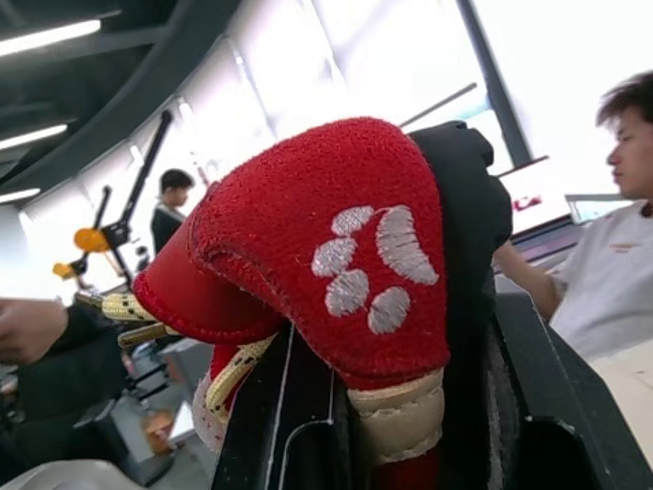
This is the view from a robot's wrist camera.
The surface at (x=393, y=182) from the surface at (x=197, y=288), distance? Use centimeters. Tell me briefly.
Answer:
Around 3cm, point to point.
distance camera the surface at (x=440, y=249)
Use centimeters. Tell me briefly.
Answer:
It's about 6cm away.
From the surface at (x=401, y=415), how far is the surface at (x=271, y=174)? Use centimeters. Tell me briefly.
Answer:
They're about 3cm apart.
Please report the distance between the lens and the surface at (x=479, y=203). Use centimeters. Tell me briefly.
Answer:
Its depth is about 7cm.
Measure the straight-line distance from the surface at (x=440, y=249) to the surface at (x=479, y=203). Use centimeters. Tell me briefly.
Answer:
It's about 1cm.
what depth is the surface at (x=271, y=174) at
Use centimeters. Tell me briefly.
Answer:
About 7cm.
